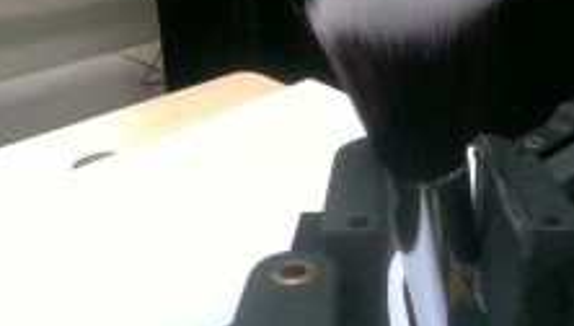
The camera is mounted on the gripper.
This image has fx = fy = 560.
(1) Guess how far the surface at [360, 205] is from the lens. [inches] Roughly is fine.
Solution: 3in
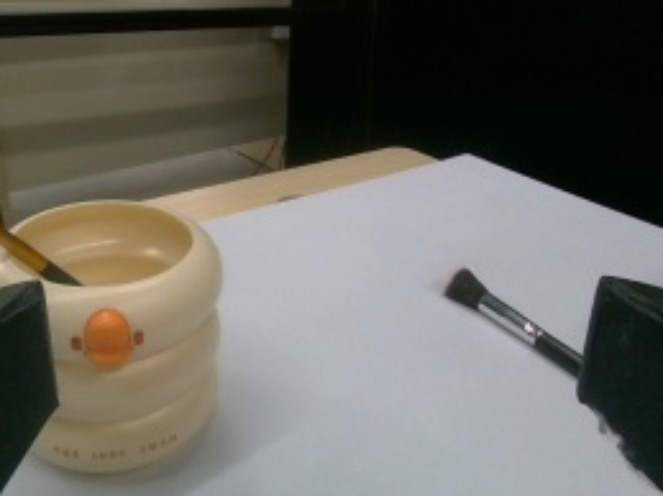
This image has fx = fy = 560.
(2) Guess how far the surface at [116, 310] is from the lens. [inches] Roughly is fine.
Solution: 8in
